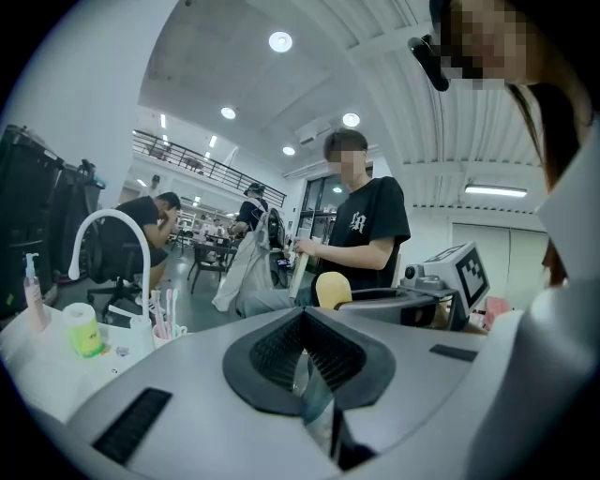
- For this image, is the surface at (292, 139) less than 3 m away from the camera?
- No
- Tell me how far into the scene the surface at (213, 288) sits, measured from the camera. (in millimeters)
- 1887 mm
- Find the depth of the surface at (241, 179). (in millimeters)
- 5616 mm
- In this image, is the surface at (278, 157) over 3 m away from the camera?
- Yes
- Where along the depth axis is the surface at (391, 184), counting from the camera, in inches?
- 18.9 in
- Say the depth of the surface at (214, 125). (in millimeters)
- 4097 mm
